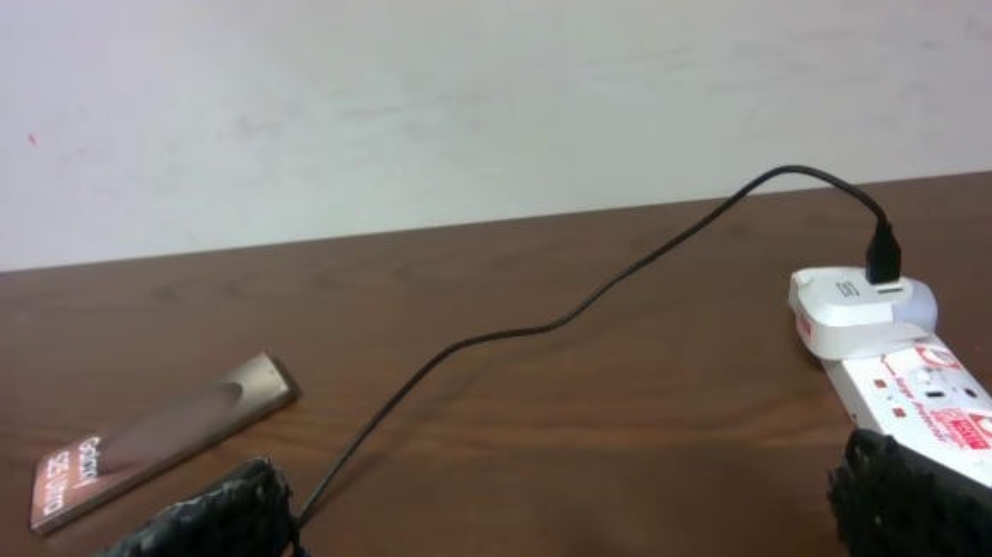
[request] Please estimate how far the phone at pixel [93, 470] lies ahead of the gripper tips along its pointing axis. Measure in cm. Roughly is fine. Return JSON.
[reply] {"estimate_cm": 21}
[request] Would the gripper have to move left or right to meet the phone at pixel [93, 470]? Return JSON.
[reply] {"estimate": "left"}
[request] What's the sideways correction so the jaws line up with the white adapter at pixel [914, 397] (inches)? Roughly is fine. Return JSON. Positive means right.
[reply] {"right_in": 7}
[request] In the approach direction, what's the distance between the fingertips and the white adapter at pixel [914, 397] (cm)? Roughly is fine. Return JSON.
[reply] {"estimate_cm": 16}
